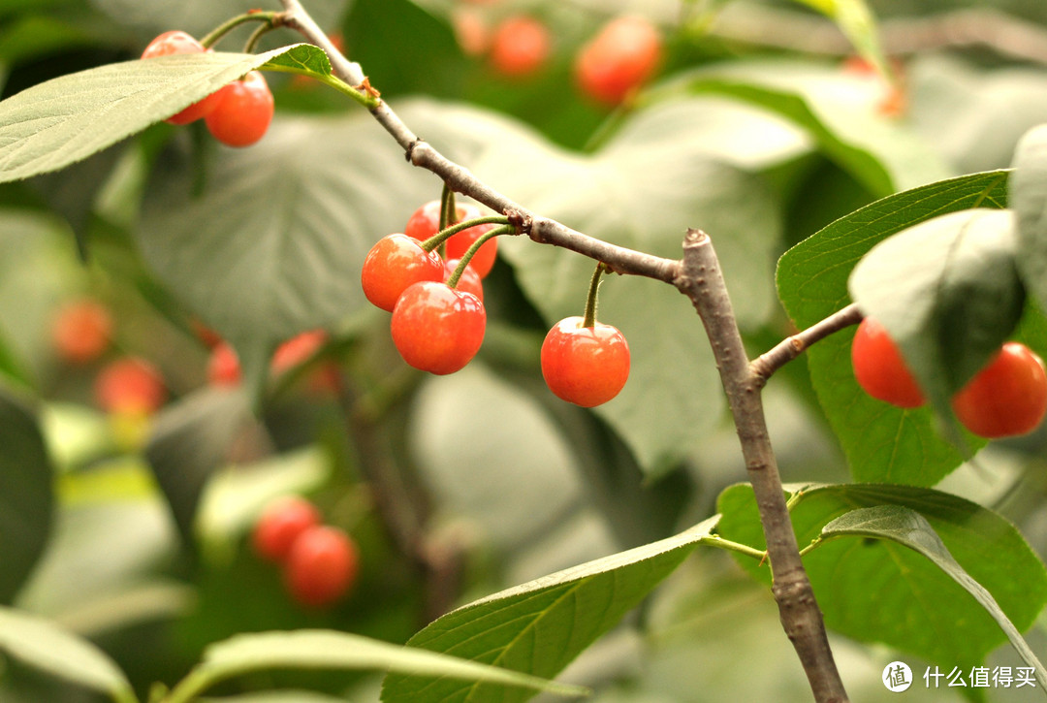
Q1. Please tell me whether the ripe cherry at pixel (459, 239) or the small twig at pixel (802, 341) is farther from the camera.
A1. ripe cherry

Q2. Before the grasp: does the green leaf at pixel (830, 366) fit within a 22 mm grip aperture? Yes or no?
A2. No.

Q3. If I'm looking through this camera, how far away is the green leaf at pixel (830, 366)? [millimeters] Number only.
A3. 218

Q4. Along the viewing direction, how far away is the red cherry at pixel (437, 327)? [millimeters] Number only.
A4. 199

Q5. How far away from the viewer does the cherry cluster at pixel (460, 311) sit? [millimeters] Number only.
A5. 201

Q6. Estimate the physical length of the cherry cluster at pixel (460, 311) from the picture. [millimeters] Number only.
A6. 42

